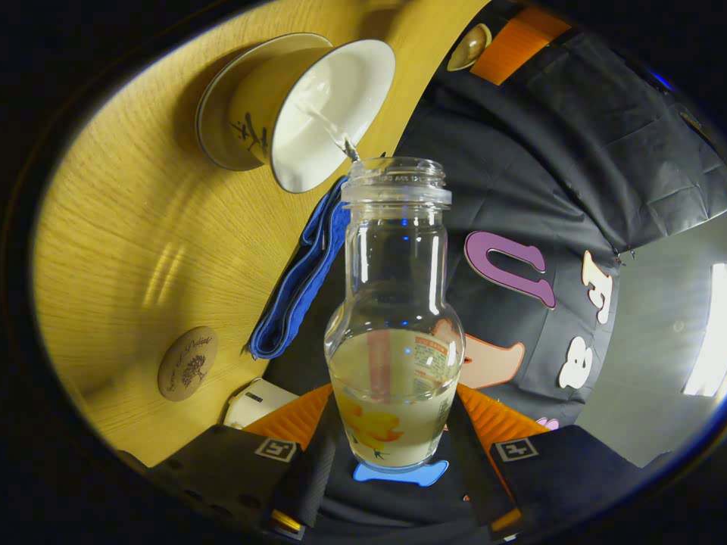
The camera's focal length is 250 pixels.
[request] Give me the depth of the spot at pixel 497,175.
[1] 52.7 cm
[2] 214.0 cm
[3] 26.2 cm
[4] 106.2 cm
[reply] [1] 52.7 cm
[request] How far apart, point to point, are the spot at pixel 569,283 and the spot at pixel 527,305?
[1] 12.3 cm
[2] 19.5 cm
[reply] [2] 19.5 cm
[request] Could you estimate how far the spot at pixel 482,220 is from the camera?
[1] 114.9 cm
[2] 58.6 cm
[reply] [2] 58.6 cm
[request] Please tell me the depth of the spot at pixel 569,283 as seen from the camera.
[1] 52.5 cm
[2] 13.5 cm
[3] 103.6 cm
[4] 26.6 cm
[reply] [1] 52.5 cm
[request] distance from the spot at pixel 566,241 to the spot at pixel 482,220?
[1] 57.4 cm
[2] 27.5 cm
[3] 120.0 cm
[reply] [2] 27.5 cm
[request] Camera-to-spot at pixel 527,305 range?
[1] 75.3 cm
[2] 51.5 cm
[3] 35.2 cm
[4] 110.1 cm
[reply] [2] 51.5 cm
[request] Now determine: the spot at pixel 450,147 or the spot at pixel 391,343, which is farther from the camera?
[1] the spot at pixel 450,147
[2] the spot at pixel 391,343
[reply] [1] the spot at pixel 450,147
[request] Tell me the distance between the spot at pixel 391,343 and the spot at pixel 450,147.
[1] 65.2 cm
[2] 107.6 cm
[reply] [1] 65.2 cm
